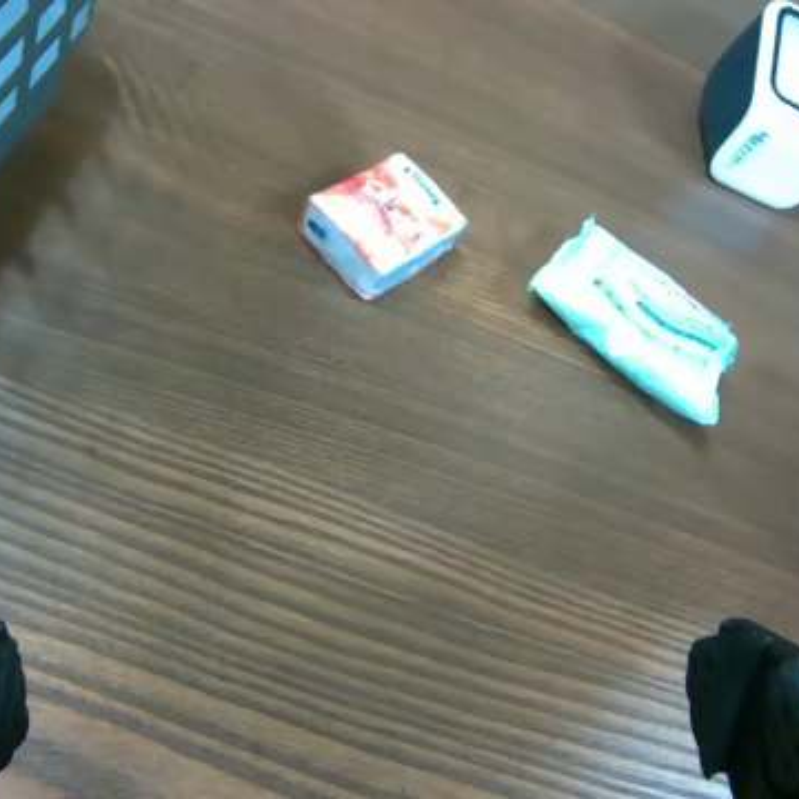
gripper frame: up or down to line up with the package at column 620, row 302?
The gripper should go down.
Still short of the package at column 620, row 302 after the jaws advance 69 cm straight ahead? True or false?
False
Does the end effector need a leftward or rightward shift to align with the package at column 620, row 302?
Right, no doubt.
